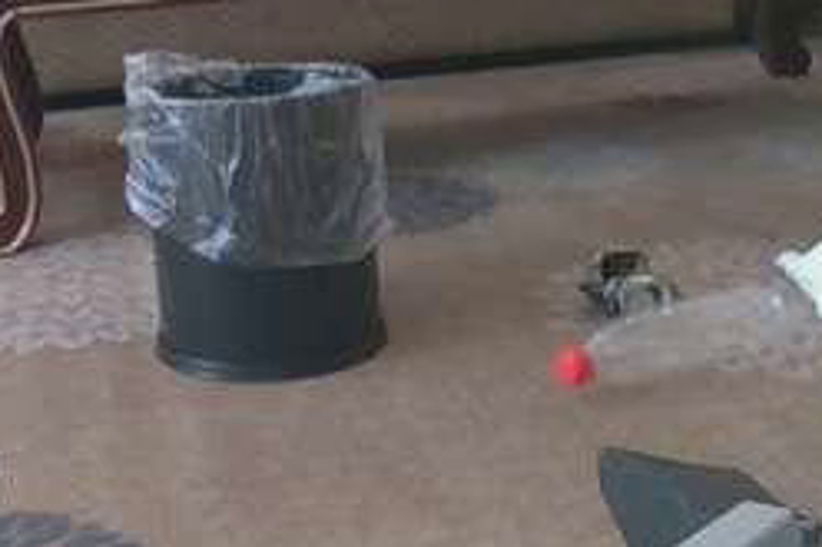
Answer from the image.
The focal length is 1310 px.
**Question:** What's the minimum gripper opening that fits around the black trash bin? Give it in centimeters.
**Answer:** 22.1

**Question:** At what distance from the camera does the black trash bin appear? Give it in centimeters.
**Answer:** 113.4

